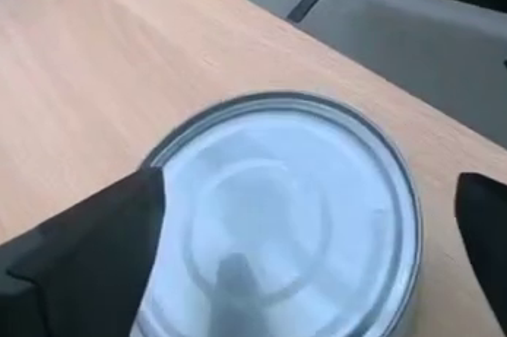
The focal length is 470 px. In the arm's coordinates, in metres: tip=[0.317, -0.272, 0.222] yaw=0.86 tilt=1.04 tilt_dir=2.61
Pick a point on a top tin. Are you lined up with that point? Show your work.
Top tin: pixel (276, 229)
Where the gripper would land, going straight down: (331, 222)
Gap right in the image ≈ -0.016 m
Gap up in the image ≈ 0.000 m
Image right, in the arm's axes = (cos(yaw), sin(yaw)) = (cos(0.86), sin(0.86)) = (0.652, 0.758)
Image up, in the arm's axes = (-sin(yaw), cos(yaw)) = (-0.758, 0.652)
Move = gap right × image right + gap up × image up = -0.016 × (0.652, 0.758) + 0.000 × (-0.758, 0.652) = (-0.010, -0.012) m
Goal = tip + move = (0.317, -0.272) + (-0.010, -0.012) = (0.307, -0.284) m
Distance to move = √((-0.010)² + (-0.012)²) = 0.016 m
Lined up (within 0.02 m)? 0.016 < 0.02, so yes
